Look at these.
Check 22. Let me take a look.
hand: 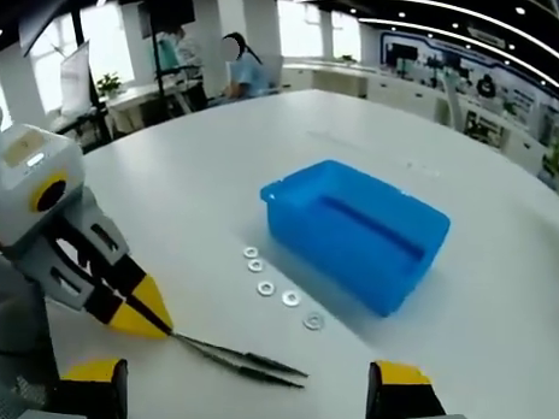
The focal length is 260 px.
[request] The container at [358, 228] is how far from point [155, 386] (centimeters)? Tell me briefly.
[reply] Roughly 25.5 centimetres.
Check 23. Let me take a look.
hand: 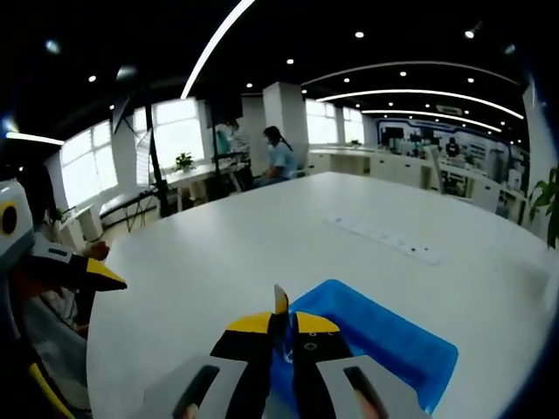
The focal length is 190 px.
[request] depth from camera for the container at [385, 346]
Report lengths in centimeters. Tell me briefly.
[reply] Roughly 13.4 centimetres.
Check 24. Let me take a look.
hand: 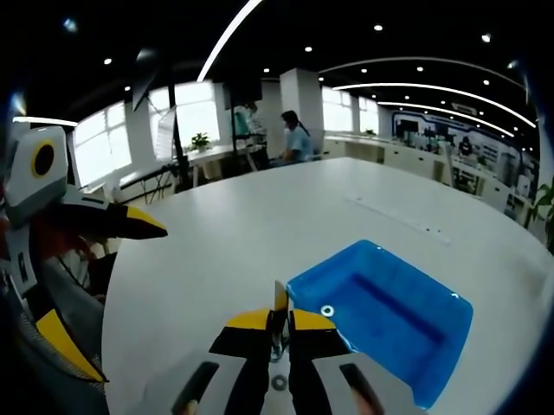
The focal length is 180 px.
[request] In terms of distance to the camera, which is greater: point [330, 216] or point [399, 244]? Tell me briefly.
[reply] Point [330, 216] is the more distant one.
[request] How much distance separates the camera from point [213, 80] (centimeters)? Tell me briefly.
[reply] About 326.5 centimetres from the camera.
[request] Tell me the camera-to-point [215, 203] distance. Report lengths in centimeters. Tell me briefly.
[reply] Looks like 48.5 centimetres.
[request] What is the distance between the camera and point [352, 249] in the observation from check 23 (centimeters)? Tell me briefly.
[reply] Estimated at 32.5 centimetres.
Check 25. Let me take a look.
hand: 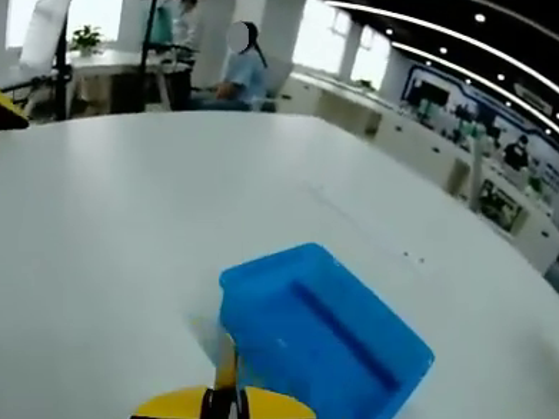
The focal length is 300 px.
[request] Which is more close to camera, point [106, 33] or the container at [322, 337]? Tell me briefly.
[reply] I'd say the container at [322, 337].
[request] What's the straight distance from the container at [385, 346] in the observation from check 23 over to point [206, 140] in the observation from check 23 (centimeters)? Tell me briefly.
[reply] I get 472.6 centimetres.
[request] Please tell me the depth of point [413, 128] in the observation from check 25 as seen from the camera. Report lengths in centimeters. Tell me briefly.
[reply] Maybe 243.6 centimetres.
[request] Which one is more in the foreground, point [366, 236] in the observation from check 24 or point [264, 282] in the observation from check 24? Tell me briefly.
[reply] Point [264, 282] in the observation from check 24 sits closer.
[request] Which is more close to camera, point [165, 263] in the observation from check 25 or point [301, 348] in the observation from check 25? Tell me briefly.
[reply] Closer: point [301, 348] in the observation from check 25
